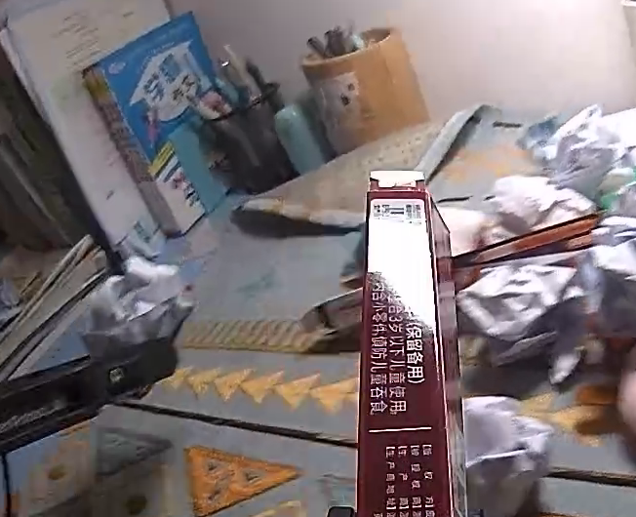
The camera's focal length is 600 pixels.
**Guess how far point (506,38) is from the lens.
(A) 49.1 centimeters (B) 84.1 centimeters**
A

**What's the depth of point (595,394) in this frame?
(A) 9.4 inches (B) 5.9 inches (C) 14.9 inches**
A

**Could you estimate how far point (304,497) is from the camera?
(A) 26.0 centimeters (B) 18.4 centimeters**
A

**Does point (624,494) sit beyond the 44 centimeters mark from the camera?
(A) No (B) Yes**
A

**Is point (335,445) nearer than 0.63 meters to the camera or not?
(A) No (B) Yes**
B

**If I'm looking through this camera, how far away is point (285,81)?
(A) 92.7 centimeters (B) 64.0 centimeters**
B

